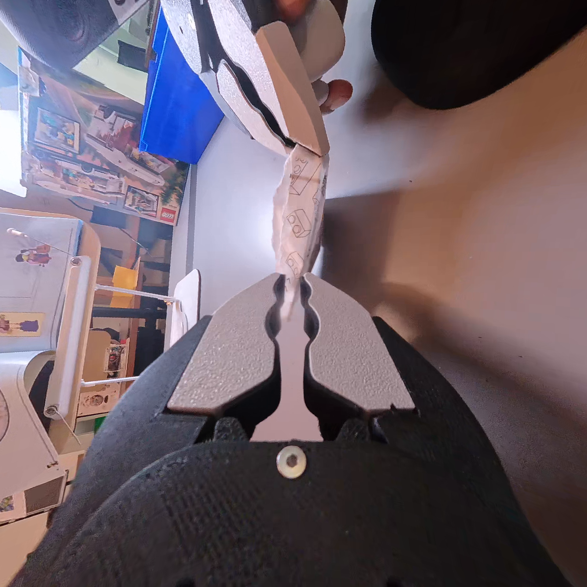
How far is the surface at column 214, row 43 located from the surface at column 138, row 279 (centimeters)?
168.3

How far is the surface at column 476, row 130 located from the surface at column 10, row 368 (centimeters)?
44.8

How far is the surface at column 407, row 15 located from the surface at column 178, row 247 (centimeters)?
55.7

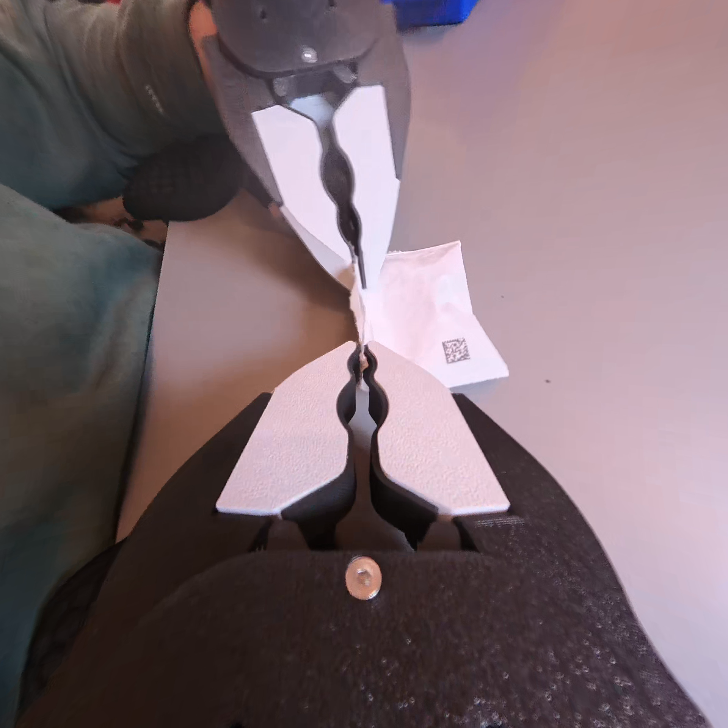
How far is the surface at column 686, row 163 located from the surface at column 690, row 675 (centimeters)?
21.8

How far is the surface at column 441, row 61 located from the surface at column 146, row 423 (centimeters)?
36.3

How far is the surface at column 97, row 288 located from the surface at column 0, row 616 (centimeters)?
19.5

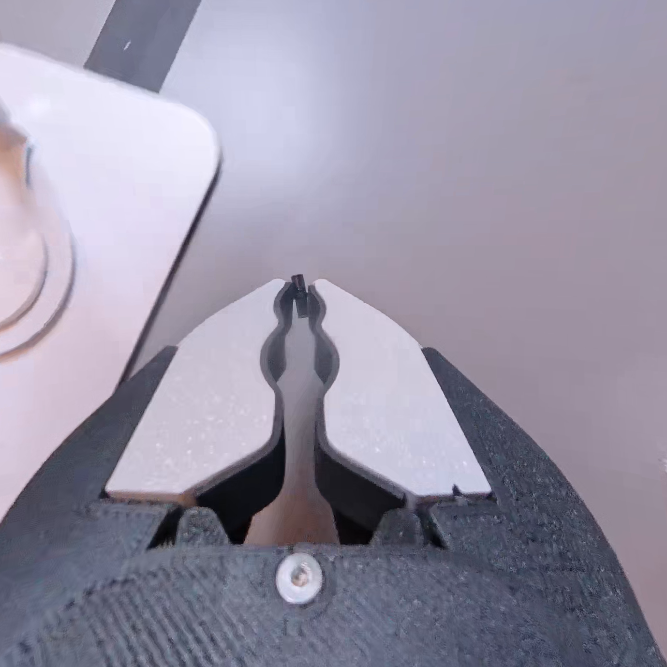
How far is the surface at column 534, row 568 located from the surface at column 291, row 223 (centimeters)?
16.3

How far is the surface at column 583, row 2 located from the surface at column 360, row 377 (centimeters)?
23.5

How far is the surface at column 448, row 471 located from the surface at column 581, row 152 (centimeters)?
18.8

